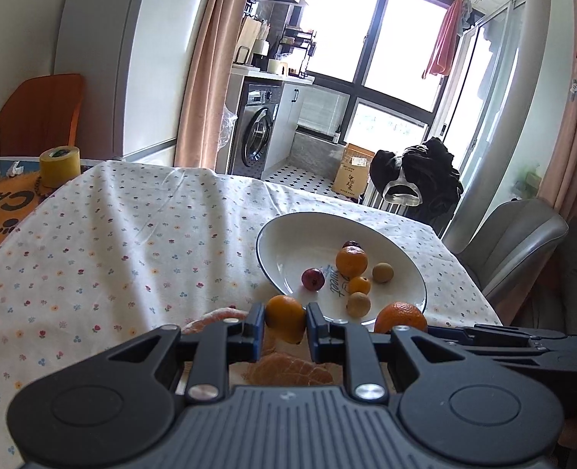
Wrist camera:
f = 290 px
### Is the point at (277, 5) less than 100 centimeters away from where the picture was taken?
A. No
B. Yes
A

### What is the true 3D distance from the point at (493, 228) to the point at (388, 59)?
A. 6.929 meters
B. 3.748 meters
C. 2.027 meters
C

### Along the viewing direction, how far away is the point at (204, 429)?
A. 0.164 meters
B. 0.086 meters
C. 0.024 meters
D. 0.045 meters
D

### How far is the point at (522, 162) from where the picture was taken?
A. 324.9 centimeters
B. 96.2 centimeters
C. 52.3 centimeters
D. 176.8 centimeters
B

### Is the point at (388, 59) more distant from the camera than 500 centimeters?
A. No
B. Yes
A

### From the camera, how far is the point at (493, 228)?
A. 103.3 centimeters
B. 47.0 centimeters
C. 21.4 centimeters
A

